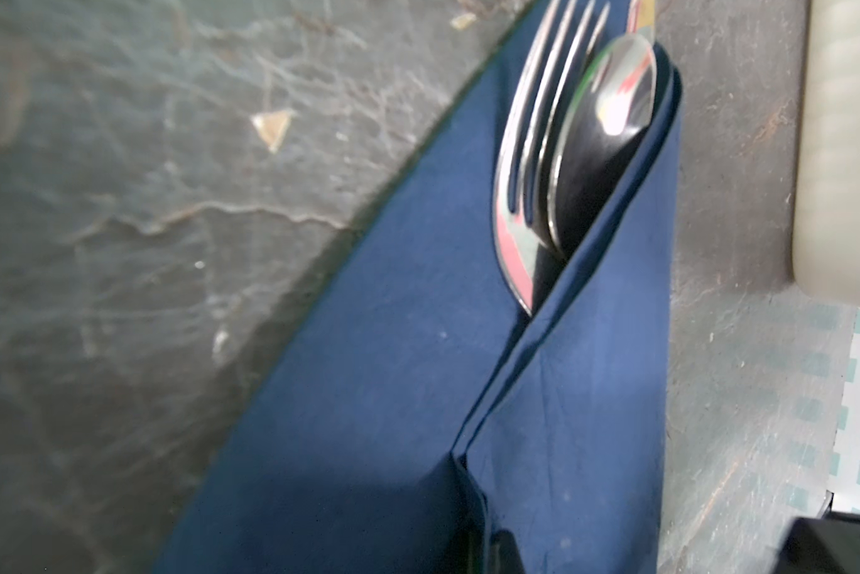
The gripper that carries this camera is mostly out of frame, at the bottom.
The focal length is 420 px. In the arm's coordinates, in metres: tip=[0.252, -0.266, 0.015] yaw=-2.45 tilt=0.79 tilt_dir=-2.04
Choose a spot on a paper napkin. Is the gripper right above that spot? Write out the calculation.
Paper napkin: pixel (392, 408)
Spot straight below the gripper: (477, 559)
Offset right in the image: about -0.018 m
Offset up in the image: about 0.037 m
Image right, in the arm's axes = (cos(yaw), sin(yaw)) = (cos(-2.45), sin(-2.45)) = (-0.770, -0.638)
Image up, in the arm's axes = (-sin(yaw), cos(yaw)) = (0.638, -0.770)
Move = offset right * image right + offset up * image up = -0.018 * (-0.770, -0.638) + 0.037 * (0.638, -0.770) = (0.037, -0.017) m
Goal = tip + move = (0.252, -0.266) + (0.037, -0.017) = (0.289, -0.283) m
Length of the move = sqrt(0.037^2 + (-0.017)^2) = 0.041 m
Lined up (within 0.02 m)? 0.041 >= 0.02, so no
